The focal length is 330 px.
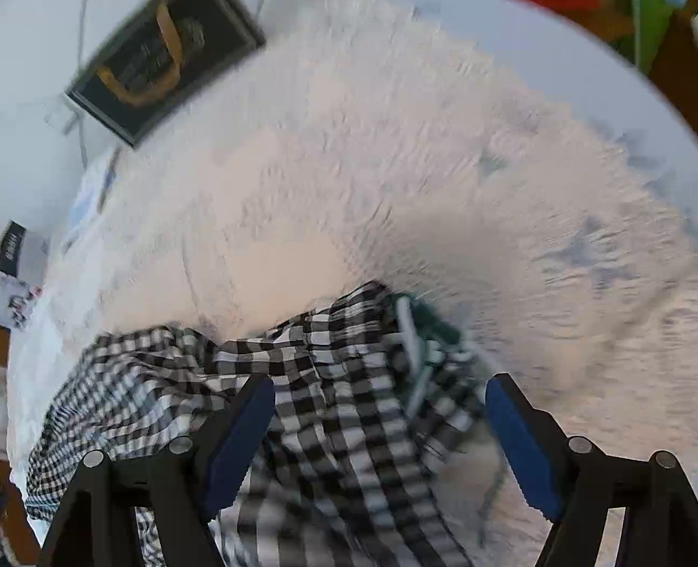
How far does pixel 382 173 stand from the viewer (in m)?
0.213

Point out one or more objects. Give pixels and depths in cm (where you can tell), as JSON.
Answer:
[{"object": "checked garment", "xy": [325, 408], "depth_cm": 17.4}, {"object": "dark gift bag", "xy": [163, 50], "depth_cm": 30.8}, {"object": "lace tablecloth", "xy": [434, 164]}, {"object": "green cord", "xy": [434, 337]}]

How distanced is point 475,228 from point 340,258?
0.081 metres

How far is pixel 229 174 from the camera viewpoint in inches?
10.86

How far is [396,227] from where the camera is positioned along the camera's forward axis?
19.5 cm

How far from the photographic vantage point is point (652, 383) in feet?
0.375

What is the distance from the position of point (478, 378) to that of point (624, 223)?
126 mm

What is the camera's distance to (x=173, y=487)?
5.8cm

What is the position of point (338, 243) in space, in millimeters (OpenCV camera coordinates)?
(-6, -24, 206)

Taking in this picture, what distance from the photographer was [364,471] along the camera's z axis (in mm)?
153

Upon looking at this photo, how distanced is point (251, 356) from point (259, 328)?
1.8cm

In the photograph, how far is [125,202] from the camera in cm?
35.1

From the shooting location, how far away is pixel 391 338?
0.569 ft

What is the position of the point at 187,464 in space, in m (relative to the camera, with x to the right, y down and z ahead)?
(-0.041, 0.044, 0.067)

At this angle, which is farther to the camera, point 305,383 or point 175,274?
point 175,274

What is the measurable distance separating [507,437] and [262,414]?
3.05 inches

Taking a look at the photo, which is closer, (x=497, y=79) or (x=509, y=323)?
(x=509, y=323)

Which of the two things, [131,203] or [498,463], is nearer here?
[498,463]
